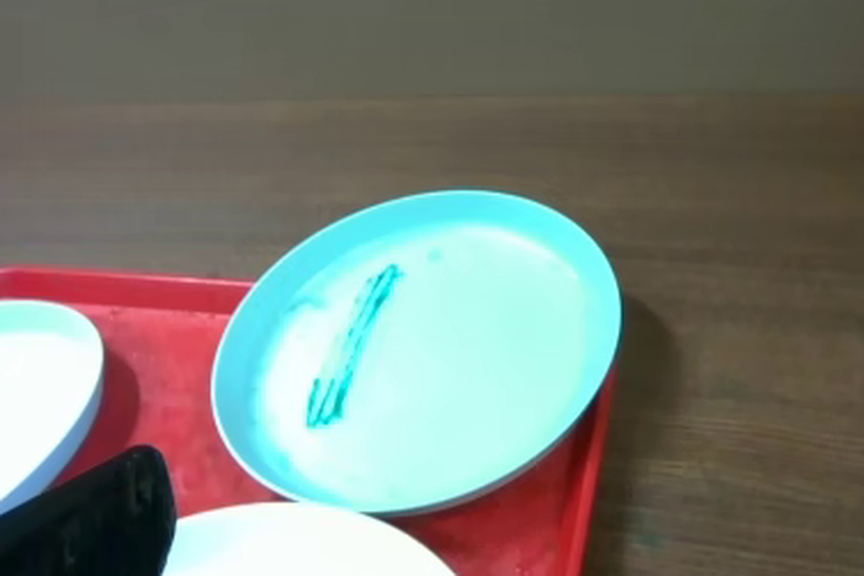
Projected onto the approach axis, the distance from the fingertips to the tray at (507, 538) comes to 126 mm.
